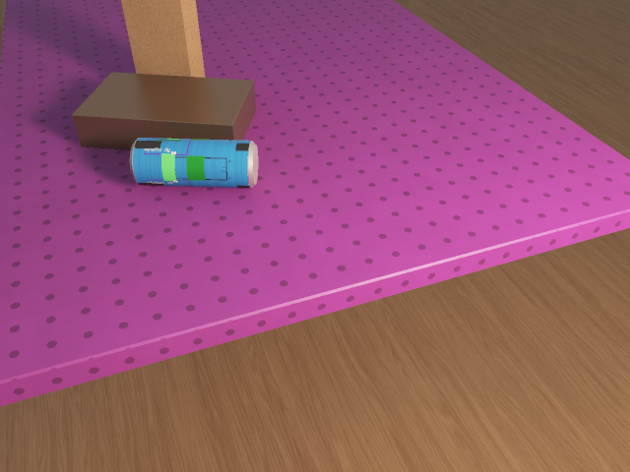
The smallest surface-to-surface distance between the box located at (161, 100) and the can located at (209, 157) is 0.028 metres.
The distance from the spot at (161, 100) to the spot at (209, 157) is 0.154 metres.
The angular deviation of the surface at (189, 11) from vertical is 0 degrees.
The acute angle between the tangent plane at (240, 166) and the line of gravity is 27 degrees.
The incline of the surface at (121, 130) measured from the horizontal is 90 degrees.
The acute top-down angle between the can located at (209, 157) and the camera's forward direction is 88 degrees.
